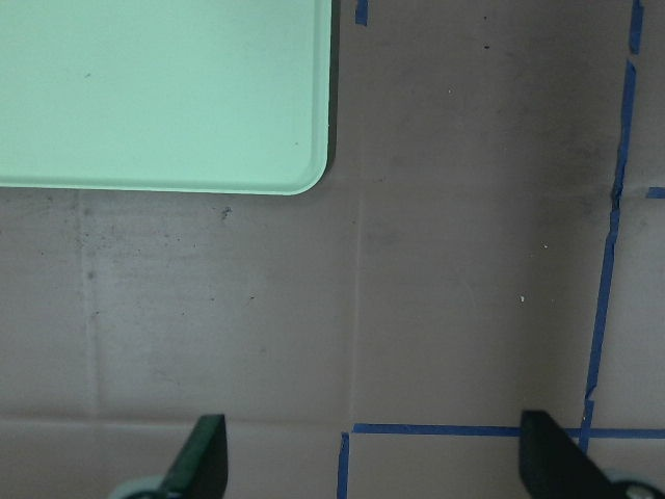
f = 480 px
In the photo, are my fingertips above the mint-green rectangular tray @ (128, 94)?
no
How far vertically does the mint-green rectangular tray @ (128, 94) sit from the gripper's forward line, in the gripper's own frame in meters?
0.16 m up
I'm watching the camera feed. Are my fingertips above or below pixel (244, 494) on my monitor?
above
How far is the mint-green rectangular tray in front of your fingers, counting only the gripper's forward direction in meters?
about 0.27 m
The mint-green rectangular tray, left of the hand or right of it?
left
